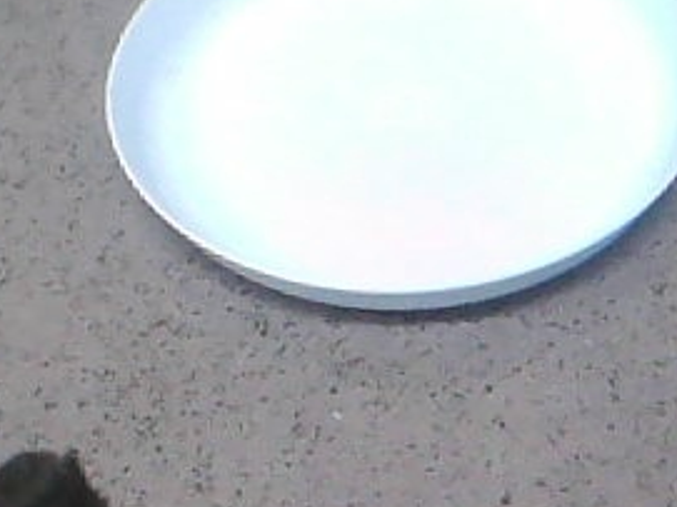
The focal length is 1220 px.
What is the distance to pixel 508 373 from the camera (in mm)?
325

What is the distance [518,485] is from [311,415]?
0.06m

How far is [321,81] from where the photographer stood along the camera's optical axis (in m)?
0.41

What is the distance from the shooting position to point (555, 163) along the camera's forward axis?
0.37 m

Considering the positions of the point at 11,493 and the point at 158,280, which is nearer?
the point at 11,493

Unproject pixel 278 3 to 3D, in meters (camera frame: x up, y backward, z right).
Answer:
(0.087, -0.431, -0.021)

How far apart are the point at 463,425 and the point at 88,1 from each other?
226 mm

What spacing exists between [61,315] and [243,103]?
97mm

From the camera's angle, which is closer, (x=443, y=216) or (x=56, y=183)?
(x=443, y=216)

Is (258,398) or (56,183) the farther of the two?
(56,183)

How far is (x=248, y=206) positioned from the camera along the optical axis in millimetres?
373

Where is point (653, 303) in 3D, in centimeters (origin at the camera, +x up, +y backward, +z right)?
(-1.4, -33.6, 8.7)

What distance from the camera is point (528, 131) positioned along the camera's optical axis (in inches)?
15.11

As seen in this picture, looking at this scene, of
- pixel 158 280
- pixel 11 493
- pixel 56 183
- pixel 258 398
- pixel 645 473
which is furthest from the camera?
pixel 56 183

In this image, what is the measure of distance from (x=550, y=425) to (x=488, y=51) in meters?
0.15

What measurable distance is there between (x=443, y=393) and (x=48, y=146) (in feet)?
0.53

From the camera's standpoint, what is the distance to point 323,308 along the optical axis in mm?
347

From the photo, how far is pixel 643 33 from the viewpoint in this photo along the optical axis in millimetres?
394

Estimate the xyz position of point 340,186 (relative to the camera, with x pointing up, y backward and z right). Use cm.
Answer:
(2.1, -37.5, 0.1)

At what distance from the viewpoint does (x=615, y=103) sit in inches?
15.21

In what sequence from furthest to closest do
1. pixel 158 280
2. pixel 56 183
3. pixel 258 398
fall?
pixel 56 183
pixel 158 280
pixel 258 398

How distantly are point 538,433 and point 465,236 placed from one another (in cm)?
6.9

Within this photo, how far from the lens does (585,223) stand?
0.35 m
